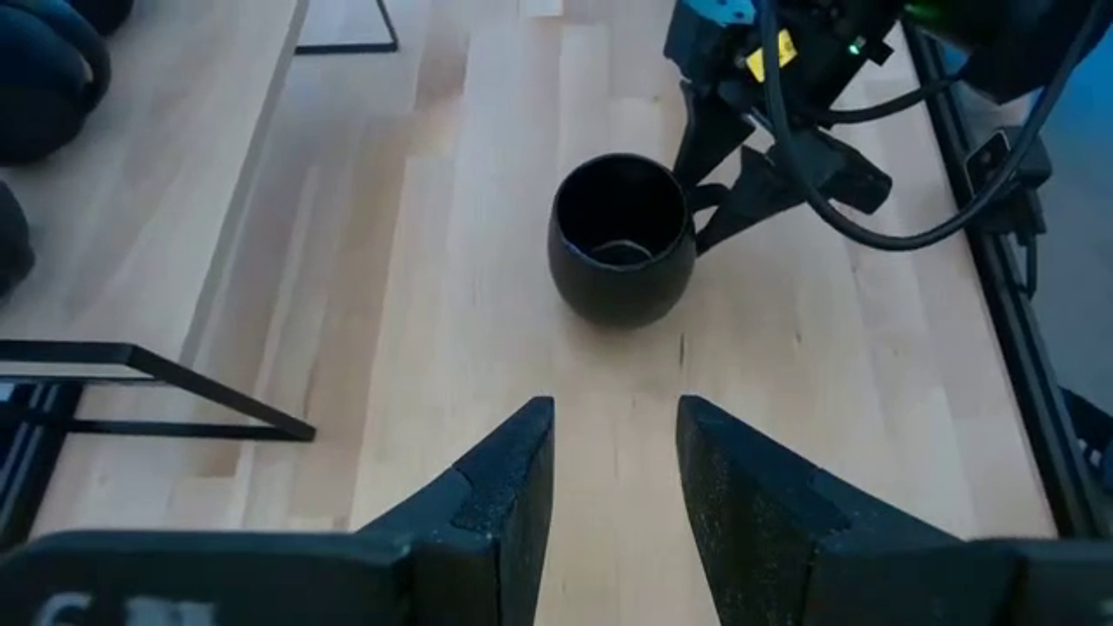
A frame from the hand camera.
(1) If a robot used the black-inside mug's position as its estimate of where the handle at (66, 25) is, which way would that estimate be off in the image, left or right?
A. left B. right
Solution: B
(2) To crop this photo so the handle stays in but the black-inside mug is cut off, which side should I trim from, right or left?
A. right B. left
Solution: A
